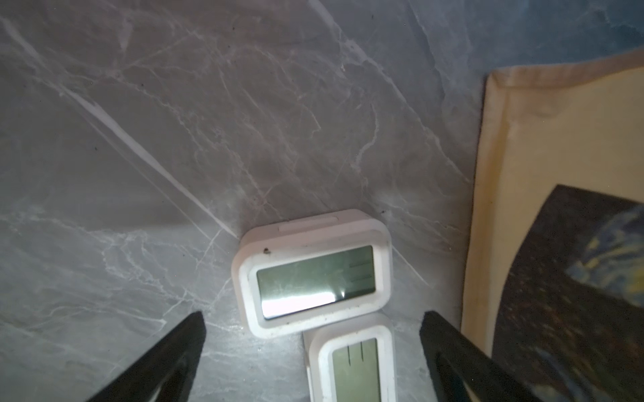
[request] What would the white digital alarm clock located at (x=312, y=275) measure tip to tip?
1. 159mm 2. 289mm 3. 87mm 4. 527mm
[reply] 3
